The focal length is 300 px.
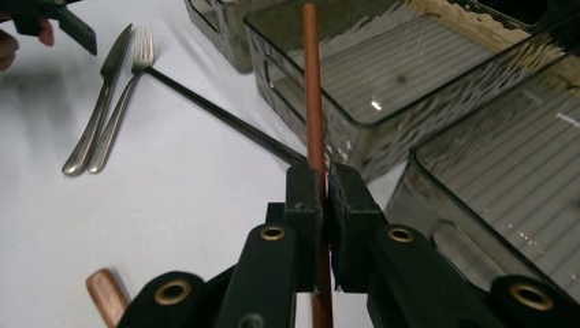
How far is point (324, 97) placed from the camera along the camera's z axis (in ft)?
0.60

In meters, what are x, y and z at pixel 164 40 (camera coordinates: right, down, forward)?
(-0.157, -0.155, 0.371)

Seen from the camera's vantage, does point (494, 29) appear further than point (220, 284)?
Yes

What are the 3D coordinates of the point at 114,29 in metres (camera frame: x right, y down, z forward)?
(-0.234, -0.180, 0.394)

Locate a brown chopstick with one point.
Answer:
(312,88)

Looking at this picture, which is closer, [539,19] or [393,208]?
[393,208]

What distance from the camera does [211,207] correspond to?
0.752ft

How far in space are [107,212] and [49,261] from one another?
0.05 m

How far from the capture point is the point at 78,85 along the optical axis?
32.8 centimetres

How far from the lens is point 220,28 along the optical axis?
29.8cm

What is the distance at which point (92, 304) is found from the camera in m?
0.19

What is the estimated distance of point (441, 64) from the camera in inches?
12.26

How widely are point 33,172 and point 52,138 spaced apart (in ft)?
0.13

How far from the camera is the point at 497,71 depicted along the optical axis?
8.45 inches

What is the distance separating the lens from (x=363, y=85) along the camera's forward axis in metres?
0.30

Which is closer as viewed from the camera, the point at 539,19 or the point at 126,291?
the point at 126,291

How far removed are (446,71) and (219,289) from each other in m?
0.32

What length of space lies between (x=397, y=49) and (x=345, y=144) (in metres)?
0.20
